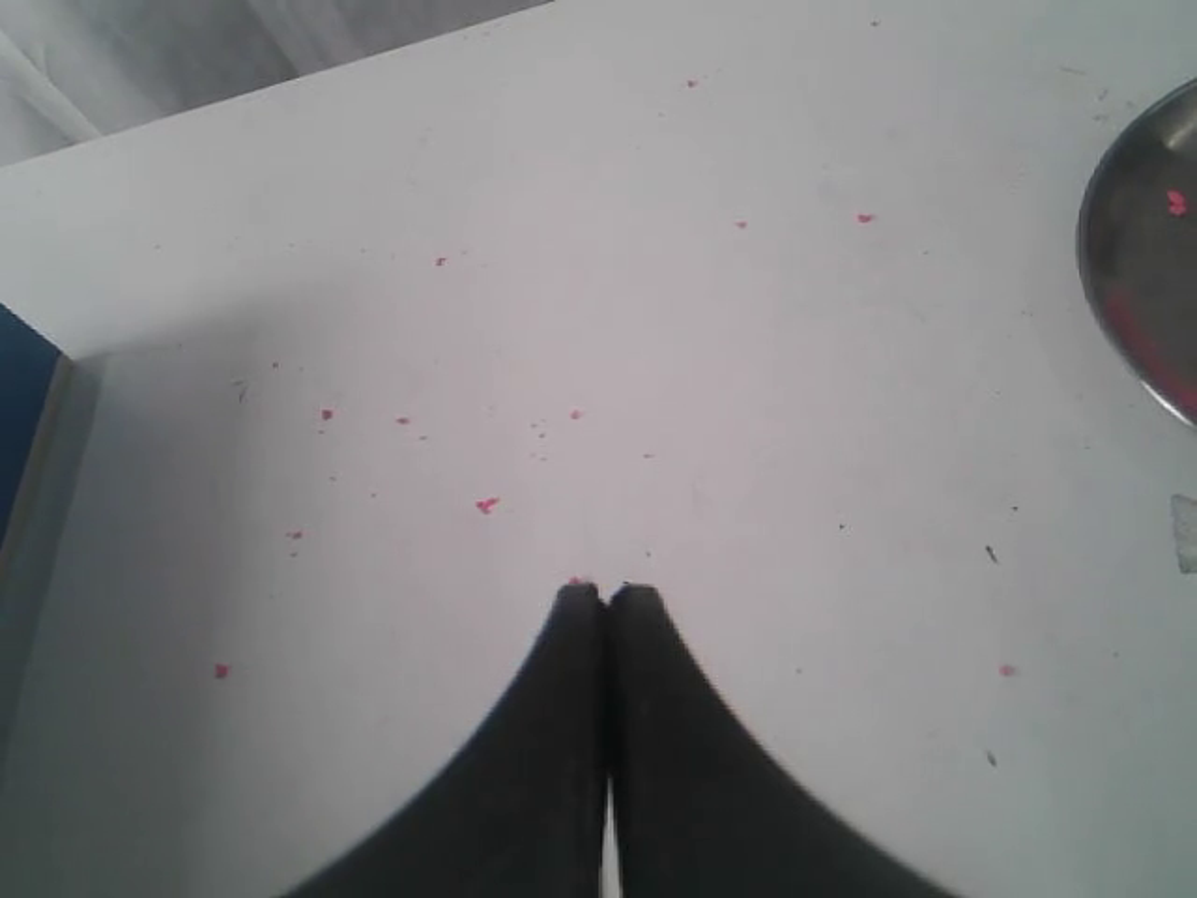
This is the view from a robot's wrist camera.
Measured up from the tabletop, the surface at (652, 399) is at 0.00 m.
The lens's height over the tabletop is 0.35 m.
